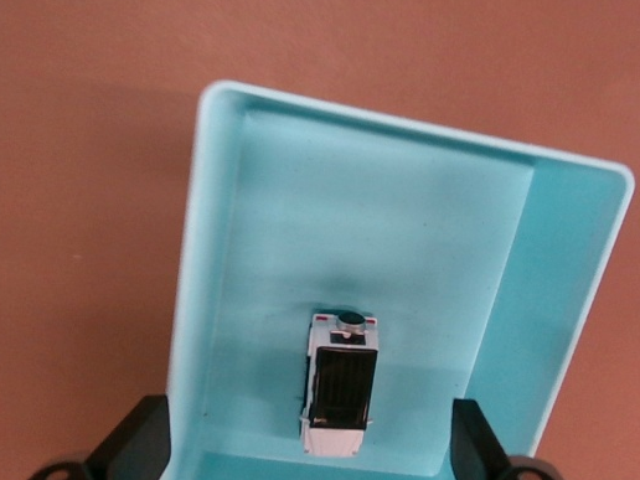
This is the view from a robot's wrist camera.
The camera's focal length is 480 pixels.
1. I need the approach-axis distance from the fingertips to the turquoise bin @ <471, 240>. Answer in centimetres.
21.2 centimeters
2. Give the two-axis move, ignoring depth, that centers the gripper on the turquoise bin @ <471, 240>. Answer in centimetres.
Right: 11.0 centimeters, up: 3.3 centimeters
